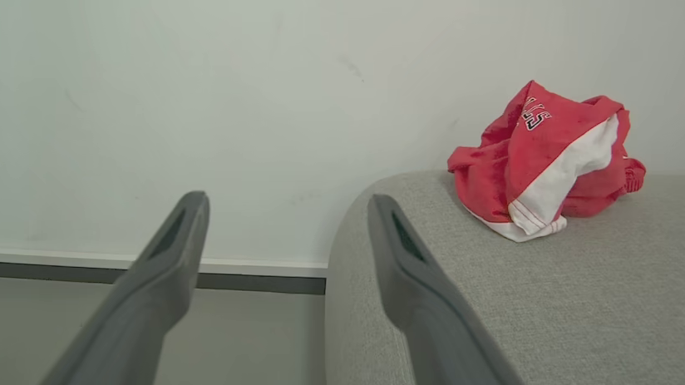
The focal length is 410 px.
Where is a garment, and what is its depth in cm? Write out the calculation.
Location: (548, 170)
Edges: (464, 205), (627, 110)
Apparent size = sqrt((627 - 464)^2 + (205 - 110)^2) = 189 px
Physical size ≈ 16.3 cm
Distance = focal length * physical size / apparent size = 410 * 16.3 / 189 = 35.4 cm
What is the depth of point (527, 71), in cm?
55.9
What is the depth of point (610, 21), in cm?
51.9
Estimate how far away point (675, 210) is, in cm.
35.8
